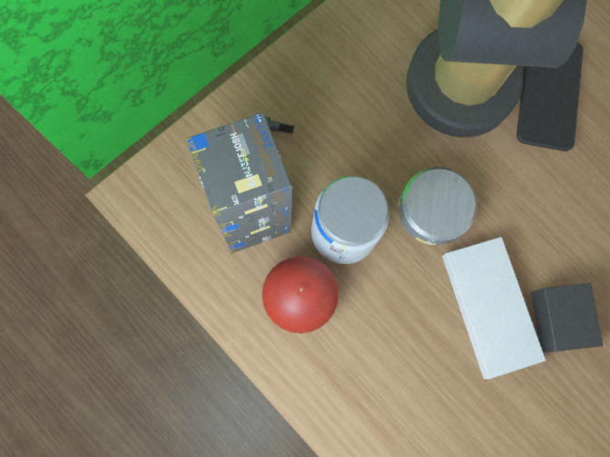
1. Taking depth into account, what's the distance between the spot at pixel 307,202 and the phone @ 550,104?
0.317 m
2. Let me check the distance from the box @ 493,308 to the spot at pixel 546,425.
0.140 m
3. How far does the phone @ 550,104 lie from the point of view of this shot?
0.775 m
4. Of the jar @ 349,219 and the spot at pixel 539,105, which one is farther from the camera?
the spot at pixel 539,105
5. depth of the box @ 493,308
0.708 m
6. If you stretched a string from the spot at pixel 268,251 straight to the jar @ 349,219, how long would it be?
0.139 m
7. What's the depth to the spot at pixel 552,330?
0.685 m
